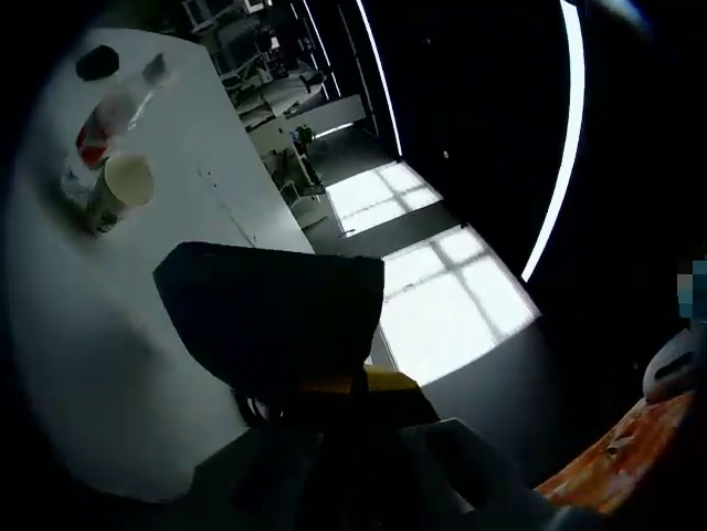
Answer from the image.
Input: Looking at this photo, what's the depth of pixel 264,231 in cm? Answer in a sentence.
Output: From the viewpoint of this photo, pixel 264,231 is 72cm away.
Input: Please estimate how far pixel 336,82 lies from pixel 264,231. Measure in cm. Answer in a sentence.
Output: The distance of pixel 336,82 from pixel 264,231 is about 589cm.
Input: Depth to pixel 449,365, please. Measure in cm. Answer in a sentence.
Output: The distance between the lens and pixel 449,365 is 213cm.
Input: Pixel 379,210 and pixel 210,214: distance in cm? Answer in a sentence.
Output: The direct distance between pixel 379,210 and pixel 210,214 works out to 366cm.
